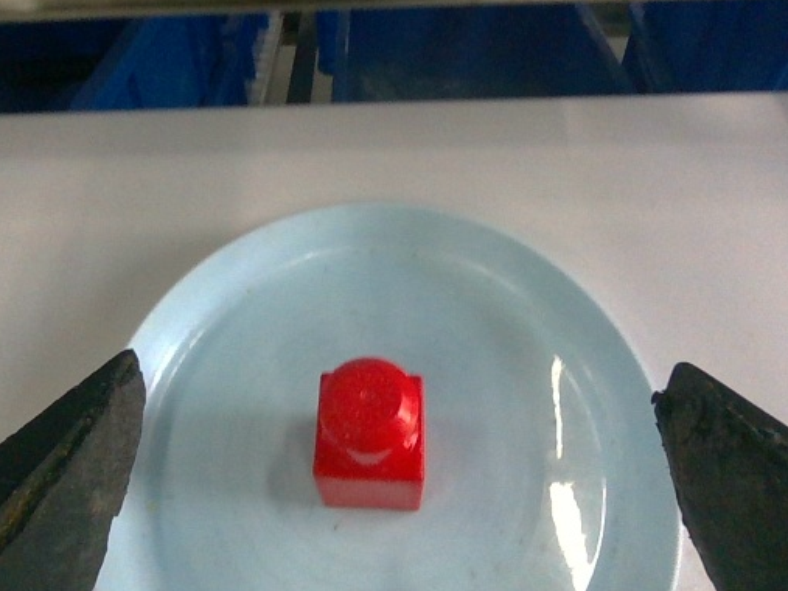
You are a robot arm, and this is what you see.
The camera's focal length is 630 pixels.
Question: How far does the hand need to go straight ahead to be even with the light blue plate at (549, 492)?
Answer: 56mm.

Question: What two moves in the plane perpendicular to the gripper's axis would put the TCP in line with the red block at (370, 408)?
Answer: 2mm left and 50mm down.

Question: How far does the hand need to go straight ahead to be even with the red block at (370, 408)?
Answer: 42mm.

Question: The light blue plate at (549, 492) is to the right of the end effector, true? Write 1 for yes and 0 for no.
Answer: 1

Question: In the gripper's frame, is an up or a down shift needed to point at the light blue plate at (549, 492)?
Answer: Down.

